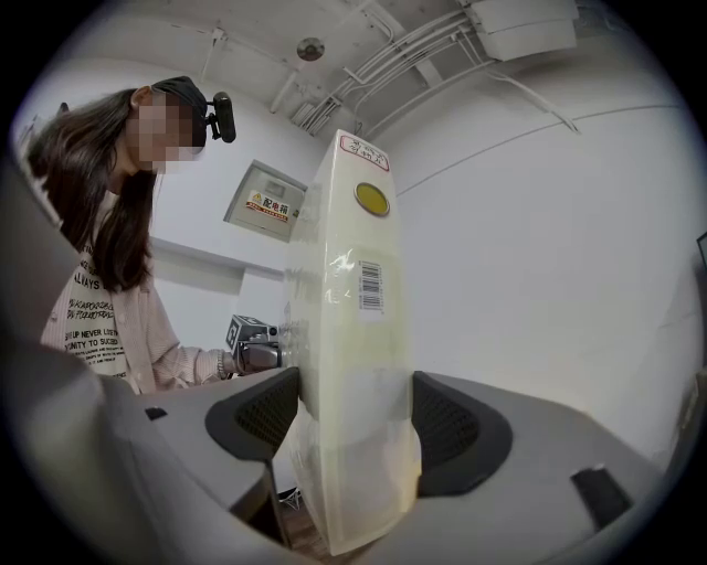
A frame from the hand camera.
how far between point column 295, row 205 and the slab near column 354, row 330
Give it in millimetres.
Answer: 1147 millimetres
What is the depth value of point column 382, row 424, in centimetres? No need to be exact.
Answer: 8 centimetres
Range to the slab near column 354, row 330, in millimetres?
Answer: 89 millimetres
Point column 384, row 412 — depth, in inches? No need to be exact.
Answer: 3 inches
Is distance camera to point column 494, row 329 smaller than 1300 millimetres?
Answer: yes
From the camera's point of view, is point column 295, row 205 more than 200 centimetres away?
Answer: no
